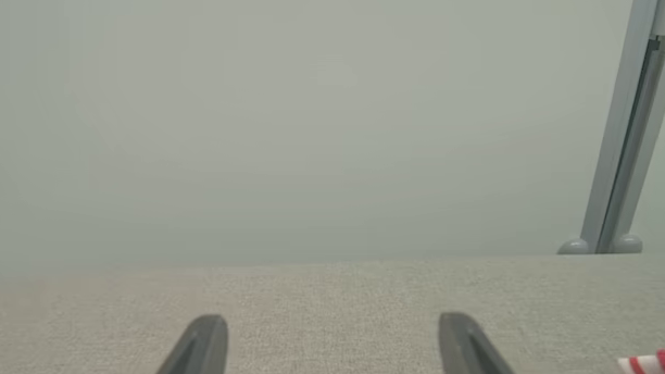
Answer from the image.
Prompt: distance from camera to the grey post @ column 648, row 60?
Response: About 644 mm

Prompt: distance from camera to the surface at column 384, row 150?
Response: About 657 mm

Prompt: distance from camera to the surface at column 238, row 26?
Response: About 612 mm

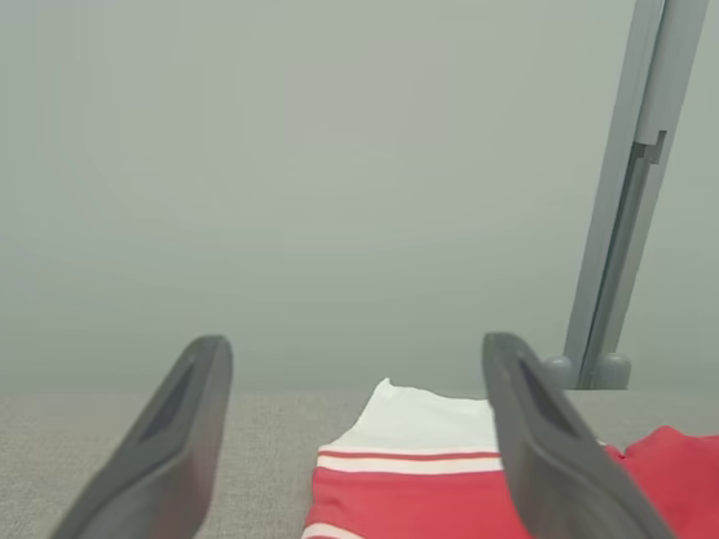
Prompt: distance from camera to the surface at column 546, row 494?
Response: About 78 mm

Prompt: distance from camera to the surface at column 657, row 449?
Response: About 323 mm

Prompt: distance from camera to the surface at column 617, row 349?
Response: About 755 mm

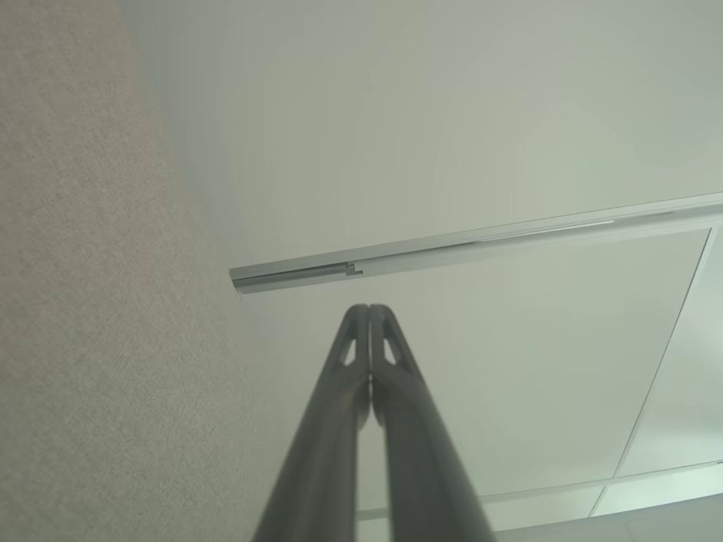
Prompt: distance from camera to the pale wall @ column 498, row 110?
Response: About 636 mm

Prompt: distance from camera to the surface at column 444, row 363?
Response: About 926 mm

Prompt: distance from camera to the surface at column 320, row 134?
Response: About 639 mm

